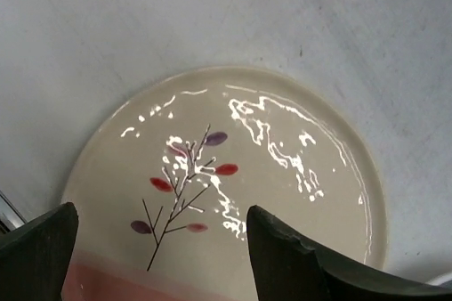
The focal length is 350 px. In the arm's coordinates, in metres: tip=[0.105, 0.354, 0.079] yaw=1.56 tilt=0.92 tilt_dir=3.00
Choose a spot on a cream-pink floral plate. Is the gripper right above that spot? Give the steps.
Cream-pink floral plate: at (215, 142)
Spot straight below the gripper: (147, 205)
Error right in the image: about 0.043 m
Error up in the image: about 0.038 m
Image right, in the arm's axes = (cos(yaw), sin(yaw)) = (cos(1.56), sin(1.56)) = (0.011, 1.000)
Image up, in the arm's axes = (-sin(yaw), cos(yaw)) = (-1.000, 0.011)
Move = error right * image right + error up * image up = 0.043 * (0.011, 1.000) + 0.038 * (-1.000, 0.011) = (-0.038, 0.043) m
Target = tip + move = (0.105, 0.354) + (-0.038, 0.043) = (0.067, 0.397) m
Distance to move = sqrt((-0.038)^2 + 0.043^2) = 0.057 m
Lined up (within 0.02 m)? 0.057 >= 0.02, so no
